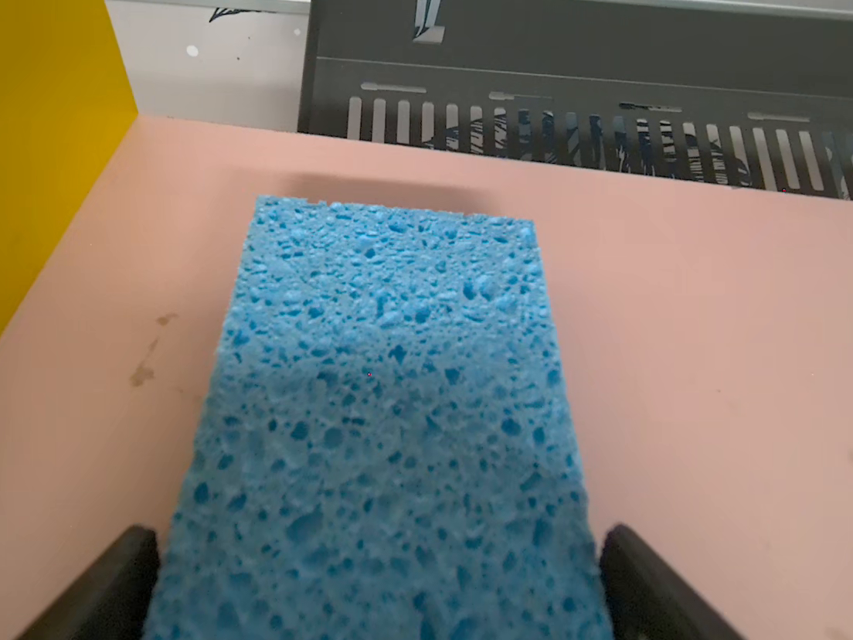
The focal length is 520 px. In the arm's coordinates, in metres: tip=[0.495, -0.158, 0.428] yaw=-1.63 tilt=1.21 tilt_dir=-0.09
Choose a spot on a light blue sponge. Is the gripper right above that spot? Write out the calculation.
Light blue sponge: at (382, 409)
Going straight down, the gripper lands at: (375, 547)
Offset right in the picture ≈ 0.001 m
Offset up in the picture ≈ 0.021 m
Picture right, in the arm's axes = (cos(yaw), sin(yaw)) = (cos(-1.63), sin(-1.63)) = (-0.059, -0.998)
Picture up, in the arm's axes = (-sin(yaw), cos(yaw)) = (0.998, -0.059)
Move = offset right × picture right + offset up × picture up = 0.001 × (-0.059, -0.998) + 0.021 × (0.998, -0.059) = (0.021, -0.002) m
Target = tip + move = (0.495, -0.158) + (0.021, -0.002) = (0.516, -0.160) m
Length of the move = √(0.021² + (-0.002)²) = 0.021 m
Lined up (within 0.02 m)? 0.021 ≥ 0.02, so no
